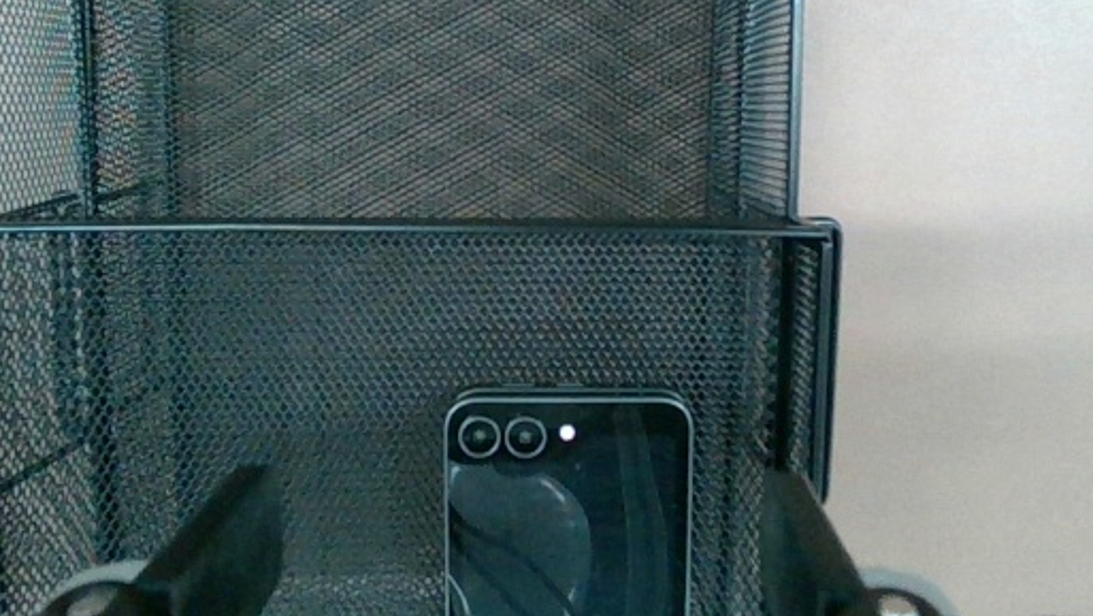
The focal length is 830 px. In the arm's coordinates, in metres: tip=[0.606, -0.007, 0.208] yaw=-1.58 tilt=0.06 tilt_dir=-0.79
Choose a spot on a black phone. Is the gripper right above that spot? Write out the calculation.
Black phone: at (565, 476)
Going straight down, the gripper lands at: (531, 379)
Gap right in the picture ≈ 0.009 m
Gap up in the picture ≈ -0.028 m
Picture right, in the arm's axes = (cos(yaw), sin(yaw)) = (cos(-1.58), sin(-1.58)) = (-0.009, -1.000)
Picture up, in the arm's axes = (-sin(yaw), cos(yaw)) = (1.000, -0.009)
Move = gap right × picture right + gap up × picture up = 0.009 × (-0.009, -1.000) + (-0.028) × (1.000, -0.009) = (-0.028, -0.009) m
New position = tip + move = (0.606, -0.007) + (-0.028, -0.009) = (0.578, -0.016) m
Distance to move = √((-0.028)² + (-0.009)²) = 0.029 m
Lined up (within 0.02 m)? 0.029 ≥ 0.02, so no
